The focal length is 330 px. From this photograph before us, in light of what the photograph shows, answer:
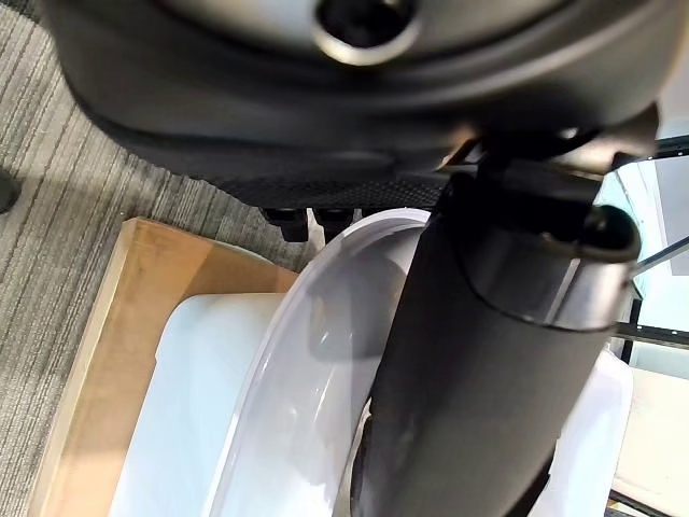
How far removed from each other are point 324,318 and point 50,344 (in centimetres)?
47.4

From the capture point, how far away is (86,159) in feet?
1.333

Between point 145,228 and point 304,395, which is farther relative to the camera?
point 145,228

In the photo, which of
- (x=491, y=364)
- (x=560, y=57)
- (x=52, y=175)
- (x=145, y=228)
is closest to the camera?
(x=560, y=57)

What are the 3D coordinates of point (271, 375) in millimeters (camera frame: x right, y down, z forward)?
(-30, 35, 110)

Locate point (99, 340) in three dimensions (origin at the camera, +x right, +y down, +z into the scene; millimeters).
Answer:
(-259, 69, 323)

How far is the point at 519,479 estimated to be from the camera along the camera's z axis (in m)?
0.075

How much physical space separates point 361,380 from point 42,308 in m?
0.474

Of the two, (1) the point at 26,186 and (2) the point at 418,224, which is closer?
(2) the point at 418,224

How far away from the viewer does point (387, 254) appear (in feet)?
0.409

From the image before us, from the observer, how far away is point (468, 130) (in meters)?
0.052

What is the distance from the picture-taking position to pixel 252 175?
0.209ft

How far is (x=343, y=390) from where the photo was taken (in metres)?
0.116

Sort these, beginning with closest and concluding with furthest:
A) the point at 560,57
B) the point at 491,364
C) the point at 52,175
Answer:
the point at 560,57 < the point at 491,364 < the point at 52,175

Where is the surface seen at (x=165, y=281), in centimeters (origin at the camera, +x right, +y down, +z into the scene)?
(-20.8, 1.1, 34.8)

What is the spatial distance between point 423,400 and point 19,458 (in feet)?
1.881

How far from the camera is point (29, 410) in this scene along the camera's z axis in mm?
393

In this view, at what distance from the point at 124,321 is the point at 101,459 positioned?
137 mm

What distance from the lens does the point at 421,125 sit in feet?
0.164

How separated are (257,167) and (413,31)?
0.034 m

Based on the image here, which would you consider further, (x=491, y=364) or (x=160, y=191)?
(x=160, y=191)

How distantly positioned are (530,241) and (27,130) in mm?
544

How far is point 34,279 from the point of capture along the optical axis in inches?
15.19
